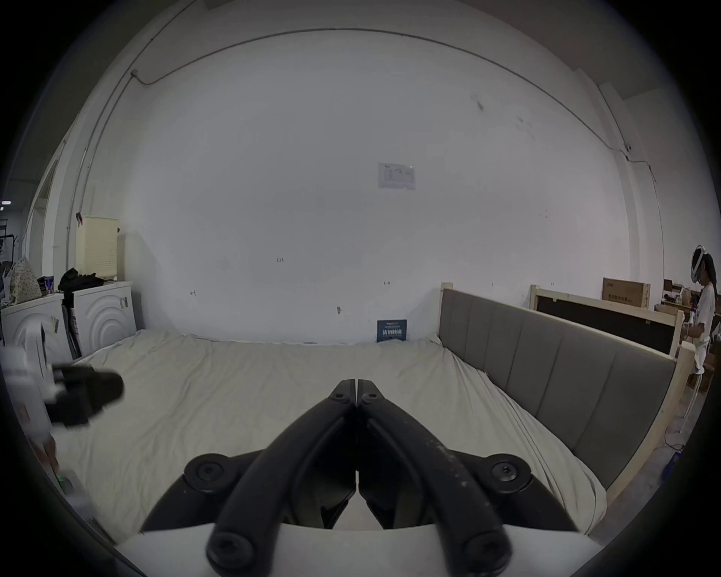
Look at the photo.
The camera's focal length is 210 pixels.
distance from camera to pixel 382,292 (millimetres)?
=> around 1218 mm
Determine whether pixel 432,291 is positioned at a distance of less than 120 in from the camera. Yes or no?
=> yes
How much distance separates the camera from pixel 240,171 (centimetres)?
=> around 106 cm
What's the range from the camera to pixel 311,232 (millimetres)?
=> around 1148 mm
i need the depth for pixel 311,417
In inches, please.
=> around 3 in
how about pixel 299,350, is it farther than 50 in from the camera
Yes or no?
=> no
